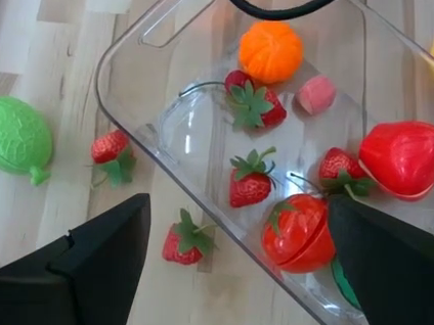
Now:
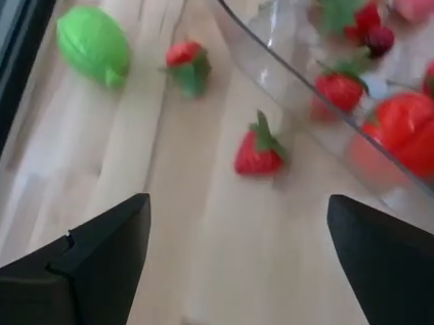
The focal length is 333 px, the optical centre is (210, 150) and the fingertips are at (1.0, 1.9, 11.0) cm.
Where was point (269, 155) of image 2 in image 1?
[192, 251]
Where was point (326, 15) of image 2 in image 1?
[239, 109]
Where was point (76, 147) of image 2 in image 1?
[2, 241]
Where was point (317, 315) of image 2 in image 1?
out of view
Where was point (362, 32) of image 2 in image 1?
[269, 128]
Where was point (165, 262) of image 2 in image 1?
out of view
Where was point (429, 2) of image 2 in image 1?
[323, 102]
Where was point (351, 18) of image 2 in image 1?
[259, 120]
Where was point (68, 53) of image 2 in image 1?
out of view
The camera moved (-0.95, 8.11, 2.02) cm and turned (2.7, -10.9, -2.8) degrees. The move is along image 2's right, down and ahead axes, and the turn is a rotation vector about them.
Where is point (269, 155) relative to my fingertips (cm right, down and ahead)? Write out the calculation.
In image 1: (192, 251)
Lens distortion: small
Corrected for the turn = (192, 251) rotated by (-2.7, 10.9, 2.8) degrees = (250, 270)
Shift in y = 270 − 155 = 115 px
Pixels from centre = 270 − 150 = 120 px
Depth = (focal length × move down − pixels from centre × move ahead) / shift = (333 × 8.11 − 120 × 2.02) / 115 = (2700.63 − 242.4) / 115 = 2458.23 / 115 = 21.4 cm
Right of the camera = (x − centre x) × depth / focal length = (269 − 210) × 21.4 / 333 = 3.8 cm
Down from the camera = (y − centre y) × depth / focal length = (155 − 150) × 21.4 / 333 = 0.3 cm
Offset = (right, down, depth) − fingertips = (3.8, 0.3, 21.4) − (1.0, 1.9, 11.0) = (2.8, -1.6, 10.4) cm
Between the fingers? no
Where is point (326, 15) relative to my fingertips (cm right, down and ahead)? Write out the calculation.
In image 1: (239, 109)
Lens distortion: small
Corrected for the turn = (239, 109) rotated by (-2.7, 10.9, 2.8) degrees = (306, 127)
Shift in y = 127 − 15 = 112 px
Pixels from centre = 127 − 150 = -23 px
Depth = (focal length × move down − pixels from centre × move ahead) / shift = (333 × 8.11 − (-23) × 2.02) / 112 = (2700.63 − (-46.46)) / 112 = 2747.09 / 112 = 24.5 cm
Right of the camera = (x − centre x) × depth / focal length = (326 − 210) × 24.5 / 333 = 8.5 cm
Down from the camera = (y − centre y) × depth / focal length = (15 − 150) × 24.5 / 333 = -9.9 cm
Offset = (right, down, depth) − fingertips = (8.5, -9.9, 24.5) − (1.0, 1.9, 11.0) = (7.5, -11.8, 13.5) cm
Between the fingers? no
